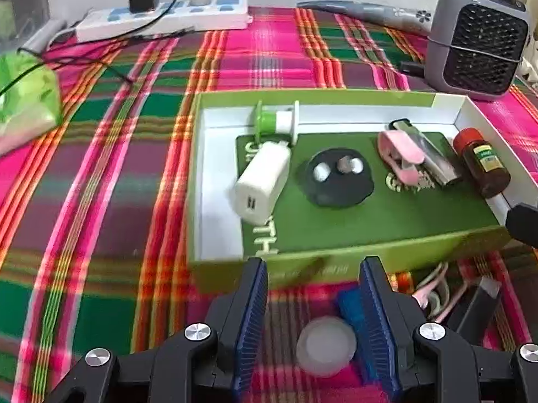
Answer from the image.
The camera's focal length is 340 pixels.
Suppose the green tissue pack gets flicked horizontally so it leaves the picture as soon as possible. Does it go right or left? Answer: left
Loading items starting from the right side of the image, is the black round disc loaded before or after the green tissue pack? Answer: before
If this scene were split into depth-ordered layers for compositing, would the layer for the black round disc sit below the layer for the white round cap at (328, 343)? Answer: yes
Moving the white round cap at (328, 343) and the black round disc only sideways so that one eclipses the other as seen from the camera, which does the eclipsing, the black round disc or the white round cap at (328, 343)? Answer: the white round cap
